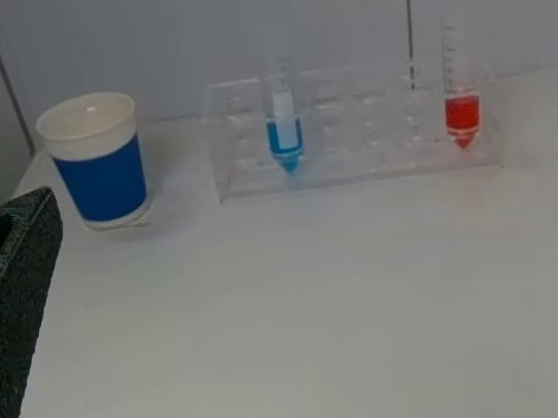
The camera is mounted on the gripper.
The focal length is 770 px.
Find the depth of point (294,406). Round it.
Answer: 18 in.
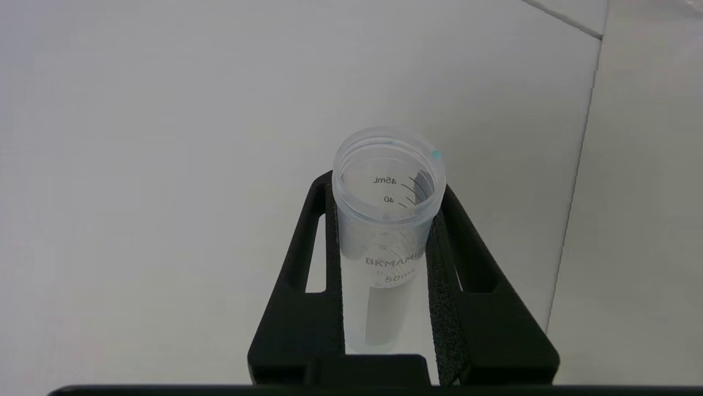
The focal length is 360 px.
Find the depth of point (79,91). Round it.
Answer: 11 in.
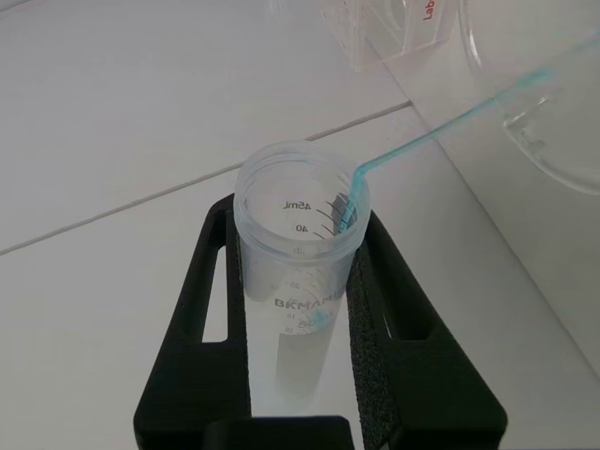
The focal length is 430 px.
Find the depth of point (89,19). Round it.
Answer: 20 in.
